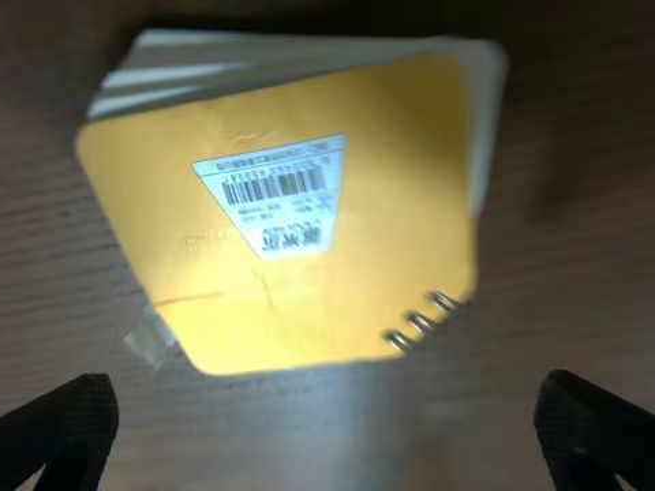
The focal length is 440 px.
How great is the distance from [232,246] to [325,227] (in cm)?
2.1

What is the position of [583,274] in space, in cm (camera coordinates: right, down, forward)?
(7.6, 0.9, 13.1)

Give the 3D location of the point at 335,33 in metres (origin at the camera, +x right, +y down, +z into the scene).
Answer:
(0.002, -0.046, 0.095)

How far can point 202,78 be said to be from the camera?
0.087m

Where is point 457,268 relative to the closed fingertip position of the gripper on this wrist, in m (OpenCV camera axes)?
(0.032, -0.029, 0.010)

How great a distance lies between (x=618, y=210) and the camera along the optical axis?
12.0 centimetres

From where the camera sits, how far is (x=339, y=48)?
85 millimetres

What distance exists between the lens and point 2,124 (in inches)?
4.04

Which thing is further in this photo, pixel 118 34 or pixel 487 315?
pixel 487 315

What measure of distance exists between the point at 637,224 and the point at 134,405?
0.170 metres

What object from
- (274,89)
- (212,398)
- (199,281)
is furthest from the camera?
(212,398)

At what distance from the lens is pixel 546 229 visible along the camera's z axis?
0.123m

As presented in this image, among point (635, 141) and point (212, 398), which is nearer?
point (635, 141)

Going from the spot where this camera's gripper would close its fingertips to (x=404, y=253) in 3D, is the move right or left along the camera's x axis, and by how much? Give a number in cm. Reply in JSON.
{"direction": "right", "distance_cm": 1.9}

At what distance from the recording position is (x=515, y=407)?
16.2 cm

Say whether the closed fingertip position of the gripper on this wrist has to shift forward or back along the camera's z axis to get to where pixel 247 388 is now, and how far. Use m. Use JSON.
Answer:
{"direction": "forward", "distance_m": 0.058}

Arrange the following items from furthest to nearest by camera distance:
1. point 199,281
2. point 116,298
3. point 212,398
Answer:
point 212,398 → point 116,298 → point 199,281

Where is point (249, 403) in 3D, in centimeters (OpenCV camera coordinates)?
(-2.8, 5.6, 15.6)

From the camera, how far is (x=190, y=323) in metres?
0.112

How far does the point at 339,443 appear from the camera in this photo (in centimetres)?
17.0

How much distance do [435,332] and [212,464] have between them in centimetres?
10.6

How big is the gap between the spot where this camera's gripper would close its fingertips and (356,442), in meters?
0.087

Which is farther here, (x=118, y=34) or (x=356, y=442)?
(x=356, y=442)

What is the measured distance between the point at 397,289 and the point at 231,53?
6.4 centimetres

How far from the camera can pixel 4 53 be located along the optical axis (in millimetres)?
95

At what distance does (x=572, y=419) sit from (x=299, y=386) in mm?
91

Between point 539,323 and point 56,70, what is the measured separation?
0.150 m
